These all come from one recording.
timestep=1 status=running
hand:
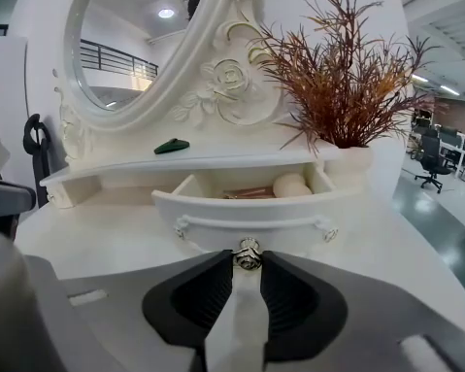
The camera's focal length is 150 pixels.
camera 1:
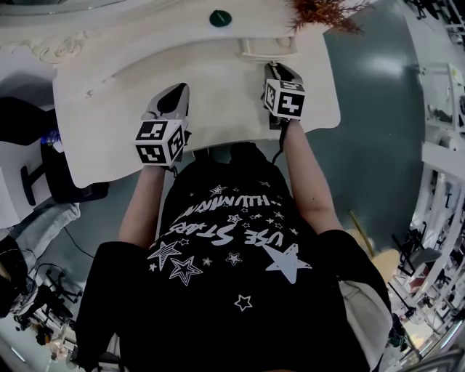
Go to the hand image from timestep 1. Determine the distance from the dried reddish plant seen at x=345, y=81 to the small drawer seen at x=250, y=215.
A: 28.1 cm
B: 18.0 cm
B
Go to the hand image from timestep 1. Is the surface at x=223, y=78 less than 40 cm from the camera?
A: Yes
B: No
A
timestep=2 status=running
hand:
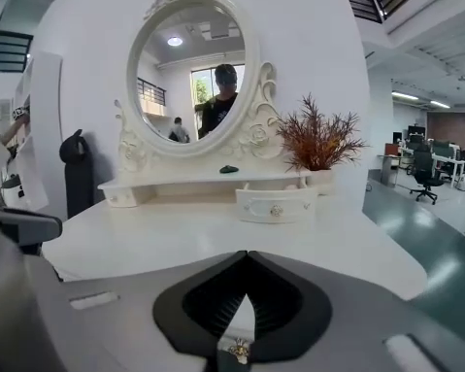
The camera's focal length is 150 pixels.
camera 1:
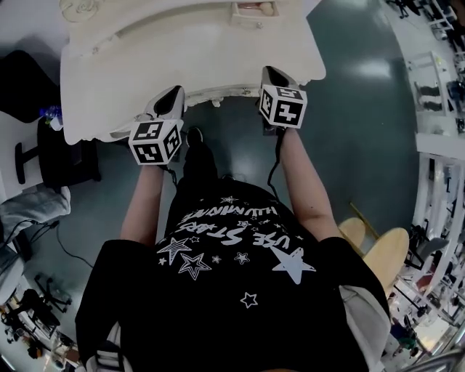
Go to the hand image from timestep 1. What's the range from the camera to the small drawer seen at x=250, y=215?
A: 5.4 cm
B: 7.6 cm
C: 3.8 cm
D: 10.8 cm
D
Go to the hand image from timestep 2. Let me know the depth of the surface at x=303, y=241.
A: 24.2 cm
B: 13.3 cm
A
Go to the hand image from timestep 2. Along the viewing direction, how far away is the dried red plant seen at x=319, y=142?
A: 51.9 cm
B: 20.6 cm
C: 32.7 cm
C
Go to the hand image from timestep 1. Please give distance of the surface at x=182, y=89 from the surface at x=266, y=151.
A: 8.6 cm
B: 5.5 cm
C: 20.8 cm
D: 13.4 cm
C
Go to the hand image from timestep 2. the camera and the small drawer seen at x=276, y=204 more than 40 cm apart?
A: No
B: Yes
A
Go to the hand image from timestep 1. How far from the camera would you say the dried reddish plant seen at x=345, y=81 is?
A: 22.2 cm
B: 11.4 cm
B
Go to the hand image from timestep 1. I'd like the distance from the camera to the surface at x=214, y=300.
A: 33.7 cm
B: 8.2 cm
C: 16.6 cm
B
